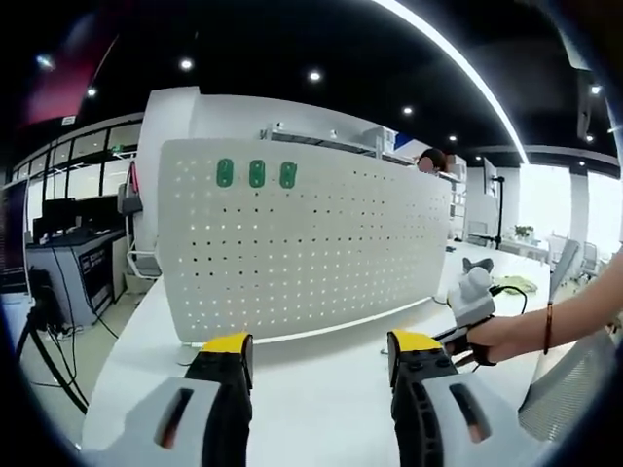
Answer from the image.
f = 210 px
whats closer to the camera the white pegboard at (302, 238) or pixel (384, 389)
pixel (384, 389)

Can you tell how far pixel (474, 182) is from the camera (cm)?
399.9 centimeters

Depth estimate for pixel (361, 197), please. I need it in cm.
39.3 centimeters

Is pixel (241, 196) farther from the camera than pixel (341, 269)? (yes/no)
no

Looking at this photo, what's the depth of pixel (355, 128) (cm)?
309.7 centimeters

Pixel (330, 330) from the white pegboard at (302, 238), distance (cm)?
22.0 centimeters

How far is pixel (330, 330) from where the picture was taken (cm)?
42.4 centimeters

